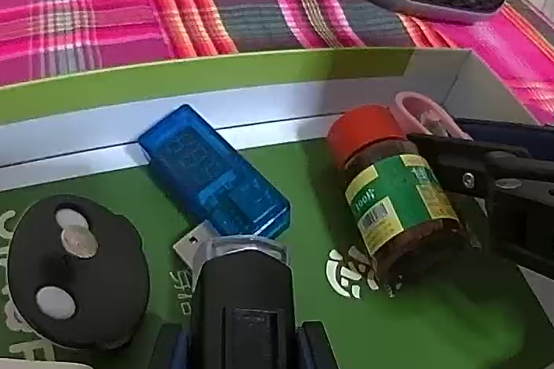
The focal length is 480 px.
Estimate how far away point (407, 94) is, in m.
0.180
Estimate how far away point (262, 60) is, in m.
0.163
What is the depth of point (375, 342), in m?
0.141
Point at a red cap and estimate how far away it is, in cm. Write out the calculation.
Position in the image: (367, 124)
Edges: (328, 148), (393, 116)
Size in pixels = sqrt((393 - 328)^2 + (148 - 116)^2) = 72 px
Physical size: about 2.6 cm
Distance = focal length * physical size / size in pixels = 480 * 2.6 / 72 = 17.3 cm
